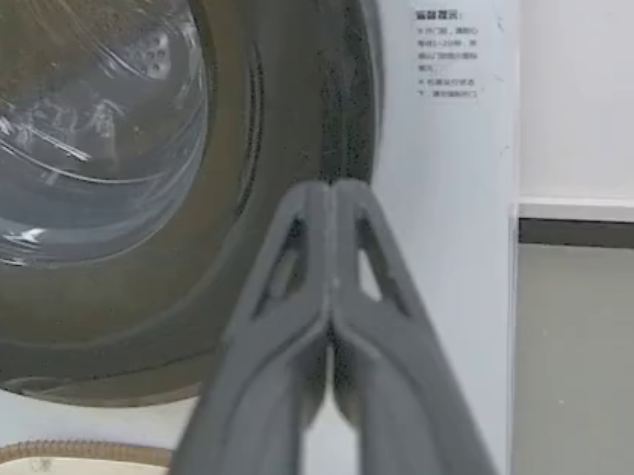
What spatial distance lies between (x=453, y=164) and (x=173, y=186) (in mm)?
182

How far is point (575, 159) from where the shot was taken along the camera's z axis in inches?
36.42

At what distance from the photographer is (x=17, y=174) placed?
542 millimetres

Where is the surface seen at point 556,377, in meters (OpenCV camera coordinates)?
(0.261, 0.151, 0.819)

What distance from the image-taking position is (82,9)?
45.8 cm

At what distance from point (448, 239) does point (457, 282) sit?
0.100 ft

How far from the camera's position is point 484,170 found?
38.9cm

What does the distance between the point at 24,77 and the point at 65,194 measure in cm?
8.7

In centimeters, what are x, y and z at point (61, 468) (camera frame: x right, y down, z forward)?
(-20.6, 18.6, 61.9)

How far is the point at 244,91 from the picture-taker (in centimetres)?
37.5

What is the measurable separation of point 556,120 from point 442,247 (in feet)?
1.796

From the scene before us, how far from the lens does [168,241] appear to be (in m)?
0.466

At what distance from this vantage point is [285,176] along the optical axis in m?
0.387

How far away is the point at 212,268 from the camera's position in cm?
45.0

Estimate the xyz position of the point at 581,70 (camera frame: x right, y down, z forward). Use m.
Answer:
(0.315, -0.198, 0.859)

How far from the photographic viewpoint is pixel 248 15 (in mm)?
347

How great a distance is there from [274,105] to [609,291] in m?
0.682
